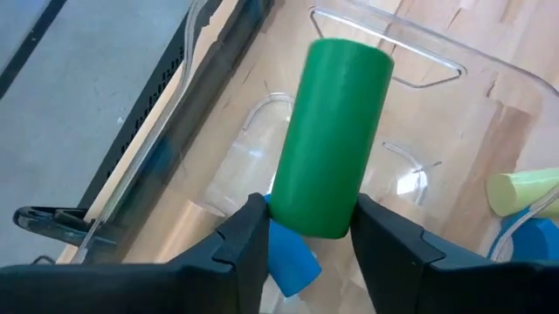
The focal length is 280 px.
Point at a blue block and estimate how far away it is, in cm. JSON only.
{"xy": [288, 261], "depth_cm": 17.3}
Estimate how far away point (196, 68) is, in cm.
21.5
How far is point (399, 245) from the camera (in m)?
0.067
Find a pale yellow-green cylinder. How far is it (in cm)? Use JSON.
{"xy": [524, 189], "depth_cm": 17.3}
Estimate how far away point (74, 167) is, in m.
1.151
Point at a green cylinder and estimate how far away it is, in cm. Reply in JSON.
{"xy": [336, 131], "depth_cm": 8.6}
